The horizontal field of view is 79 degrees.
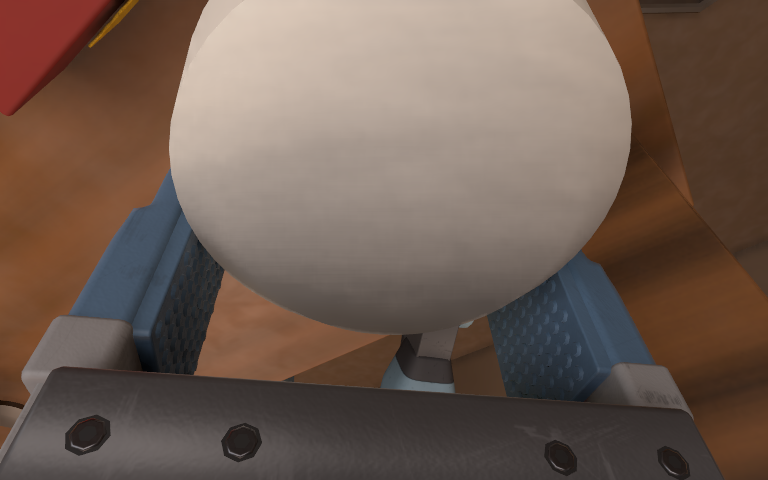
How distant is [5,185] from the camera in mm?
249

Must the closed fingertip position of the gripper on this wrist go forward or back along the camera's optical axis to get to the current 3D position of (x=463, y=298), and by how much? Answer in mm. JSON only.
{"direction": "back", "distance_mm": 37}

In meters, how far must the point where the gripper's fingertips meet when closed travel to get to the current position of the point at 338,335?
0.233

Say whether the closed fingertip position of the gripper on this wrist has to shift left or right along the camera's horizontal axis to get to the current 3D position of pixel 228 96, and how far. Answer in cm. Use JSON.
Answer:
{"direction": "left", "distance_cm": 1.9}

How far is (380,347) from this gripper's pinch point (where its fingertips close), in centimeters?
172.0

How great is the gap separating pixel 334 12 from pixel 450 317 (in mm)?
63

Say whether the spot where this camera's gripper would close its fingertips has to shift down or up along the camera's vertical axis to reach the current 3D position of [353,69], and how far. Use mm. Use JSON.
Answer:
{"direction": "up", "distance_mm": 21}

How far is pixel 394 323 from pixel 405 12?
61 mm

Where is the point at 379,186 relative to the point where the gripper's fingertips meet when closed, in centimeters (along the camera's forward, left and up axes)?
(-5.7, -0.3, 0.7)

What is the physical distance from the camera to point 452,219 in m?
0.080

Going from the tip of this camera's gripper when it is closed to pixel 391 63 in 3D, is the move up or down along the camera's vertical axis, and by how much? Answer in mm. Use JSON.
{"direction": "up", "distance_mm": 21}

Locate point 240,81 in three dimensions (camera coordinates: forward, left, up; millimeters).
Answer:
(67, 21, 23)

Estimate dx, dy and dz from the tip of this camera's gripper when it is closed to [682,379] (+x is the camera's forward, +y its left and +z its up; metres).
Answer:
(0.022, -0.102, -0.048)

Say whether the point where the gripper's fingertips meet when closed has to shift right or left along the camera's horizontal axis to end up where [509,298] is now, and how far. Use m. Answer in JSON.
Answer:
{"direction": "right", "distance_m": 0.030}

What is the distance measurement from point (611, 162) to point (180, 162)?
7.4cm

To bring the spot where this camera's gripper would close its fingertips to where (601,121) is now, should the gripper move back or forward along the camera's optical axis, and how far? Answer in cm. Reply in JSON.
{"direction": "back", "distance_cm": 5.7}

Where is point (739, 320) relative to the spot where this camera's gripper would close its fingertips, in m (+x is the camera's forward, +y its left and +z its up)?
(0.023, -0.122, -0.029)

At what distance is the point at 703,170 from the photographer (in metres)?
1.276

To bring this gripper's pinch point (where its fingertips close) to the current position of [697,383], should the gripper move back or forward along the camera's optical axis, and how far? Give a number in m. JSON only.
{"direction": "forward", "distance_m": 0.019}

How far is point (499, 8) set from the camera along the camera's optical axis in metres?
0.063
